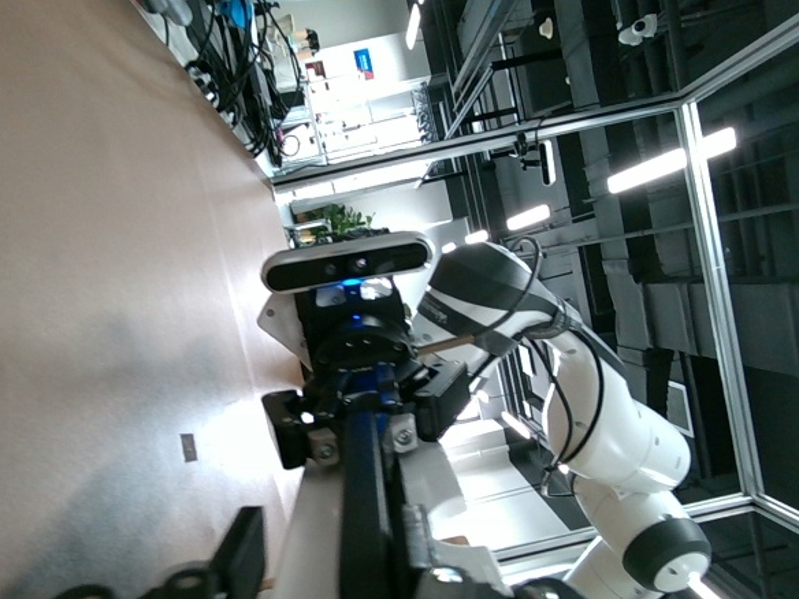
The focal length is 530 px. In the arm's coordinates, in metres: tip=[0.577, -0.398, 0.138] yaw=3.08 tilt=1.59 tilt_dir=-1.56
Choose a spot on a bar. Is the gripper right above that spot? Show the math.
Bar: pixel (370, 518)
Where the gripper would land: left of the image
Offset right in the image ~ -0.007 m, ignoring height (the point only appears right of the landing spot because of the viewpoint)
Offset up in the image ~ -0.014 m
Image right, in the arm's axes = (cos(yaw), sin(yaw)) = (cos(3.08), sin(3.08)) = (-0.998, 0.062)
Image up, in the arm's axes = (-sin(yaw), cos(yaw)) = (-0.062, -0.998)
Move = offset right * image right + offset up * image up = -0.007 * (-0.998, 0.062) + (-0.014) * (-0.062, -0.998) = (0.008, 0.014) m
New position = tip + move = (0.577, -0.398) + (0.008, 0.014) = (0.585, -0.384) m
Distance to move = sqrt(0.008**2 + 0.014**2) = 0.016 m
Lined up (within 0.02 m)? 0.016 < 0.02, so yes
